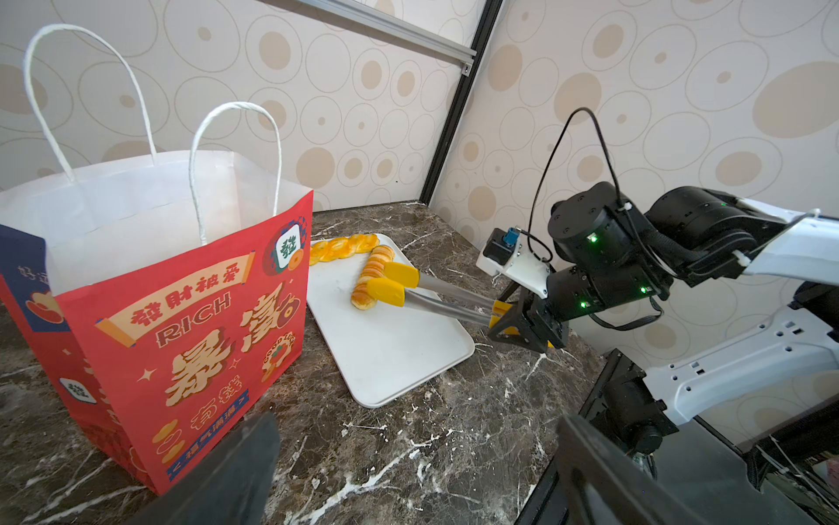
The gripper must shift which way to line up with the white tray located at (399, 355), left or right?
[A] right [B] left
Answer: B
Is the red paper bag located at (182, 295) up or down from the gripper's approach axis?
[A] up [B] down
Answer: B
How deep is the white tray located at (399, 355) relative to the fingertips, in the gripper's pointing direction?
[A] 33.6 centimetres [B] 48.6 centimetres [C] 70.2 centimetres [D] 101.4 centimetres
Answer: A
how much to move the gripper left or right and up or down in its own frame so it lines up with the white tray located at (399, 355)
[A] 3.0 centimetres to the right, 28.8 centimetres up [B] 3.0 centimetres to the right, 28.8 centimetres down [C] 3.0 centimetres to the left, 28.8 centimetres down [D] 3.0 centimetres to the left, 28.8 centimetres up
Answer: C
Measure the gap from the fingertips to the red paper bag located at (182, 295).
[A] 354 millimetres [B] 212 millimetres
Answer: B
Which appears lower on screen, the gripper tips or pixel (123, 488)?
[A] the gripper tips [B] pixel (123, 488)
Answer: B
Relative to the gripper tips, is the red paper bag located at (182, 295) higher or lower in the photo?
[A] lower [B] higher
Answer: B
